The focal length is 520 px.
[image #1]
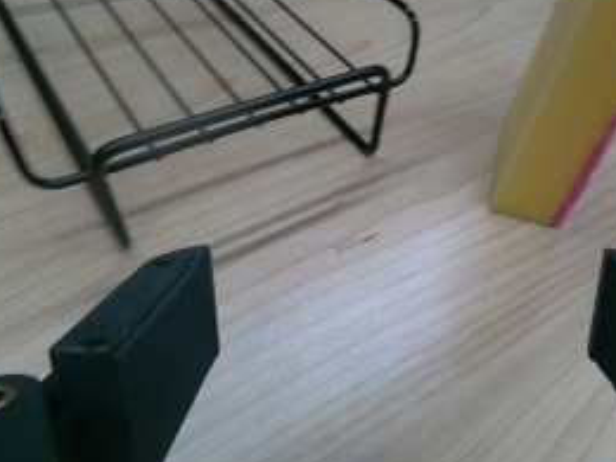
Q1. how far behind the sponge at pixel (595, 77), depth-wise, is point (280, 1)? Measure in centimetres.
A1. Around 15.8 cm.

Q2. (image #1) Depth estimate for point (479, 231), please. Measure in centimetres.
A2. Around 20.1 cm.

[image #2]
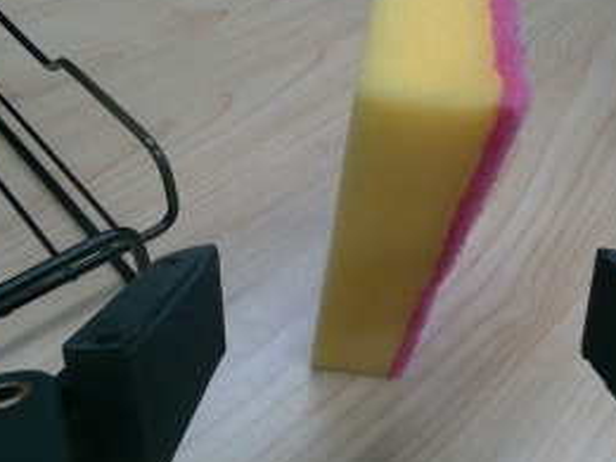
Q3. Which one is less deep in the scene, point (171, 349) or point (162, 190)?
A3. Point (171, 349).

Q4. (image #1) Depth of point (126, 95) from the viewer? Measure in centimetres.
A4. Around 24.3 cm.

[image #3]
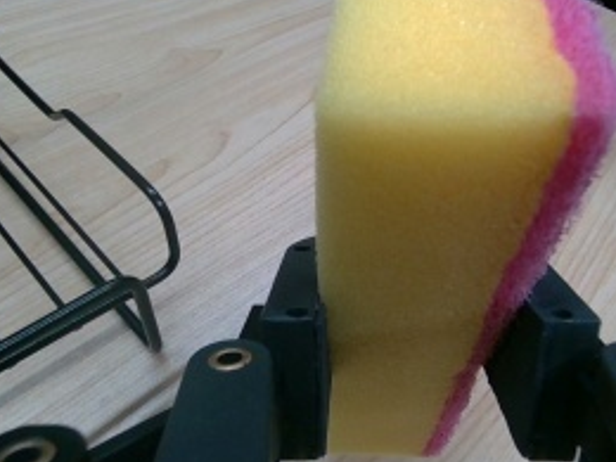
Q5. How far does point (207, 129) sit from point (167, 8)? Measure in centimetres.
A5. Around 12.3 cm.

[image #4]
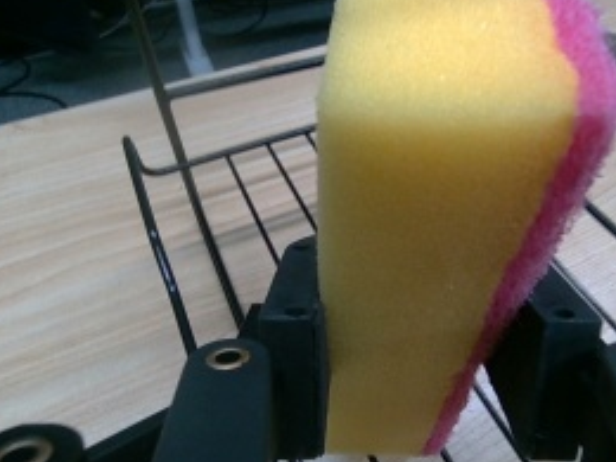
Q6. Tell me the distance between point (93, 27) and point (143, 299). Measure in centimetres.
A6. Around 127.9 cm.

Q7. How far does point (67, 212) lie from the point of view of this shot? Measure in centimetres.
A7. Around 24.9 cm.

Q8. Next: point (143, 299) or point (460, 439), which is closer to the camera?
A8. Point (460, 439).

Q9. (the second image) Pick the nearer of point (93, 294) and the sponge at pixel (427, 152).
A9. The sponge at pixel (427, 152).

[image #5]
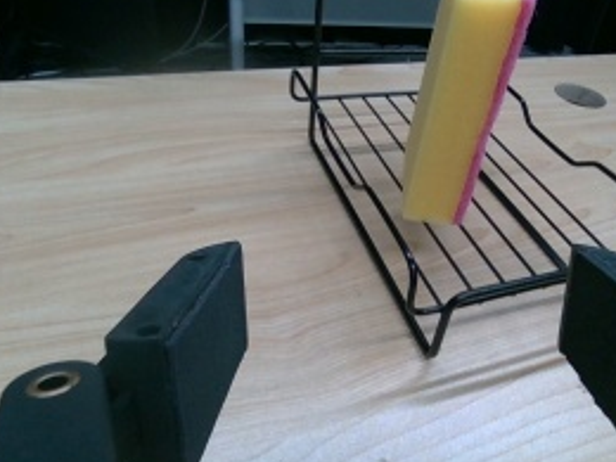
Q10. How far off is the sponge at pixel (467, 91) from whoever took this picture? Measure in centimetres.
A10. Around 21.0 cm.

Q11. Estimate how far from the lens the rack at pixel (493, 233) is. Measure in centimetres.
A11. Around 30.7 cm.

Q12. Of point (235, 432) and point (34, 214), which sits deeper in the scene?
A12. Point (34, 214).

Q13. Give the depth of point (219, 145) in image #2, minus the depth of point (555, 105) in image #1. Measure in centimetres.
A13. 6.6 cm.

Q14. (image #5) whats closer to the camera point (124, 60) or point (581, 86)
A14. Point (581, 86).

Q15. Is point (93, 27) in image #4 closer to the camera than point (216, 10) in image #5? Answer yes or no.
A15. Yes.

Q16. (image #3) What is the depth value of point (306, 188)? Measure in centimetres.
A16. Around 23.8 cm.

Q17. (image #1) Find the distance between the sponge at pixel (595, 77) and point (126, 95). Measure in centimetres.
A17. Around 19.3 cm.

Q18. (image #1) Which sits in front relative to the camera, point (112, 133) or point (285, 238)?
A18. Point (285, 238).

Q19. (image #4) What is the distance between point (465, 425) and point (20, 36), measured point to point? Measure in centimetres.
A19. Around 163.6 cm.

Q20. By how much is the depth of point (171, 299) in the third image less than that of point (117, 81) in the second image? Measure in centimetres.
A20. 5.9 cm.

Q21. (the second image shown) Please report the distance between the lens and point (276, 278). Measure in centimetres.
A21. Around 18.9 cm.

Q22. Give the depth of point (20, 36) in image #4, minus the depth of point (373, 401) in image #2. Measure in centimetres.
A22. 129.9 cm.

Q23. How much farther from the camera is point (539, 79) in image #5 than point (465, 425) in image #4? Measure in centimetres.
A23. 31.9 cm.

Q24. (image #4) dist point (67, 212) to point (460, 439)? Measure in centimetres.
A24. Around 19.8 cm.

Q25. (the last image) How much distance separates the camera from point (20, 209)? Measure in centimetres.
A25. Around 29.8 cm.

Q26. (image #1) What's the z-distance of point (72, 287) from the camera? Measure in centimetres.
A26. Around 17.5 cm.

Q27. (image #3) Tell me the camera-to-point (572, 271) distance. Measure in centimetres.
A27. Around 21.6 cm.

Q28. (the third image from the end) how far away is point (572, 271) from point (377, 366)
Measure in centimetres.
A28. Around 17.1 cm.

